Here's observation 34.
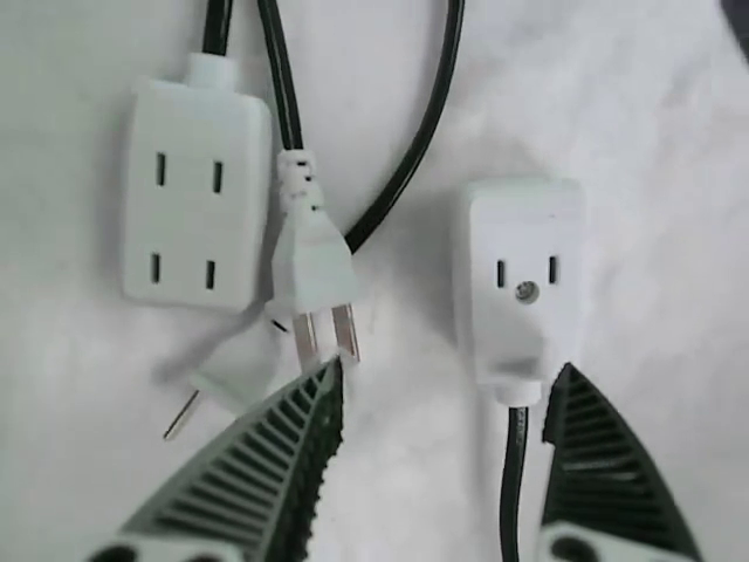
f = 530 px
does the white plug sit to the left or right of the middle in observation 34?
right
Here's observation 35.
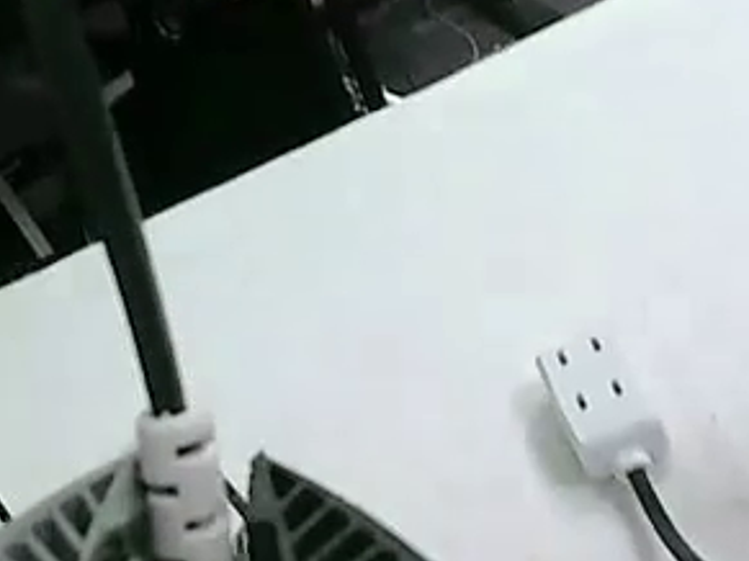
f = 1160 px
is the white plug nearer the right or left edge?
right
